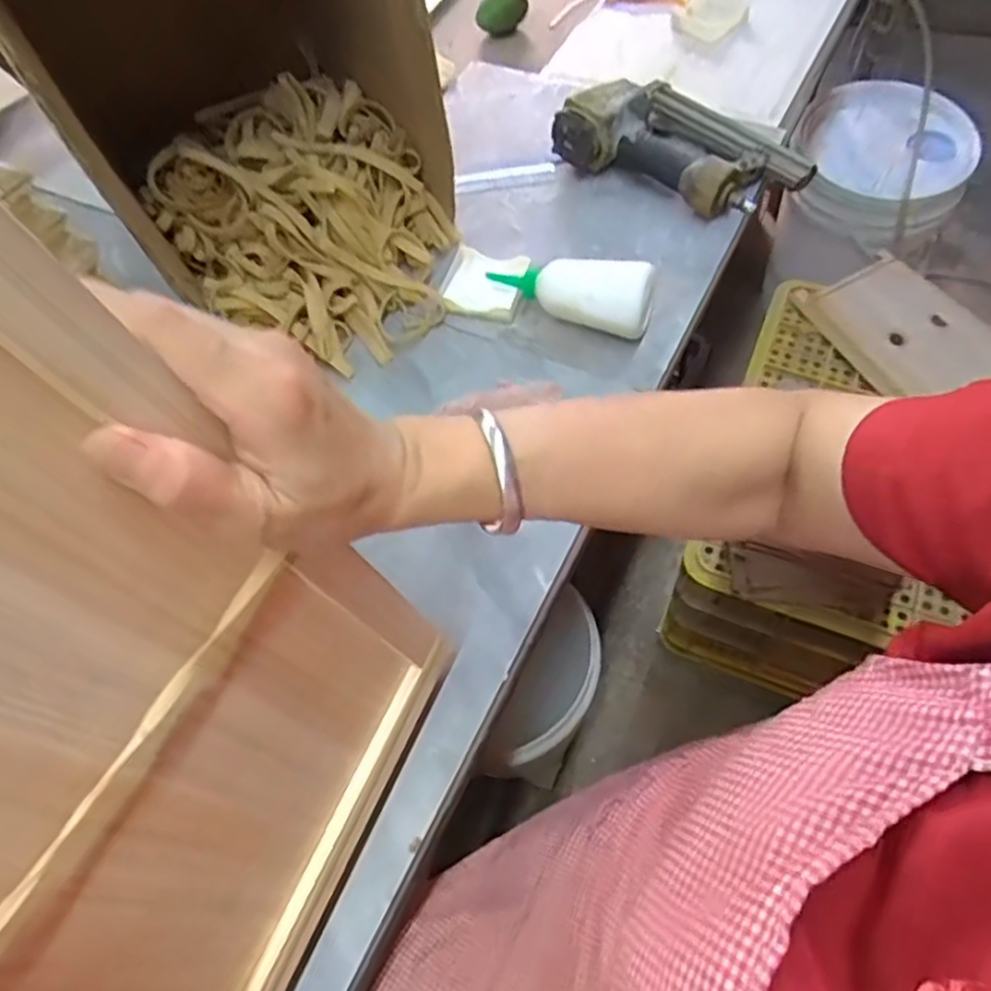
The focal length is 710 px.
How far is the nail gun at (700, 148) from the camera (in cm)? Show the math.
Endpoints: (564, 101), (798, 190)
Actual span: about 26.7 cm
Apparent span = sqrt((798 - 564)^2 + (190 - 101)^2) = 250 px
Distance from the camera = focal length * actual span / apparent span = 710 * 26.7 / 250 = 75.8 cm
